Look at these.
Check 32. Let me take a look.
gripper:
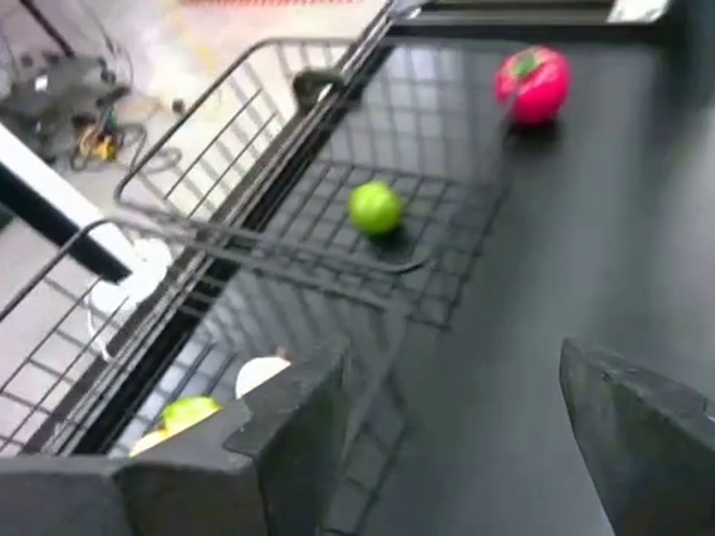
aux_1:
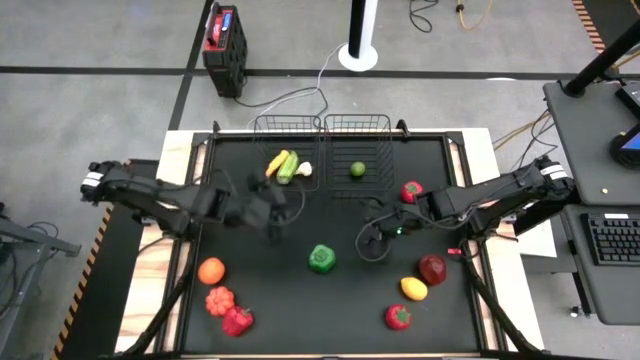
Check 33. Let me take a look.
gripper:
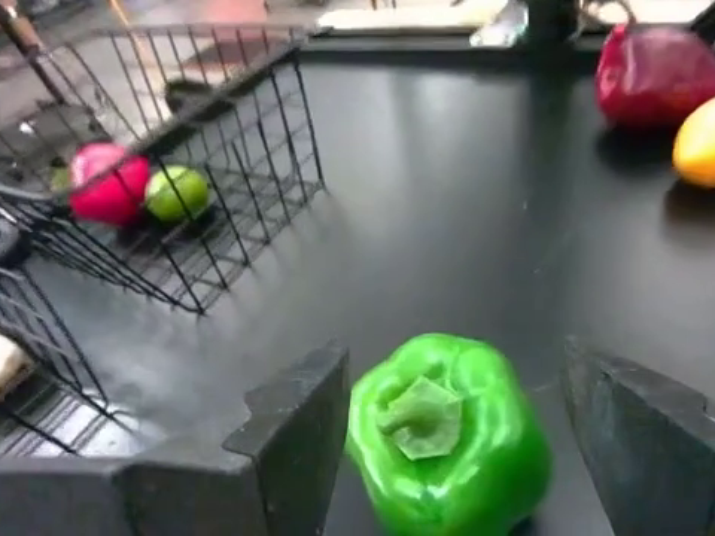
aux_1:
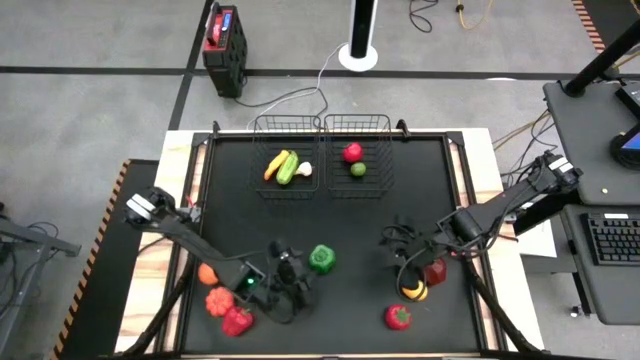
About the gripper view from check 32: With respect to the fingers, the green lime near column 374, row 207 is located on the left.
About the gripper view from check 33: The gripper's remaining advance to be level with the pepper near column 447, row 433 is 39 mm.
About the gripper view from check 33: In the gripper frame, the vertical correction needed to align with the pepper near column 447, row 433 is 52 mm down.
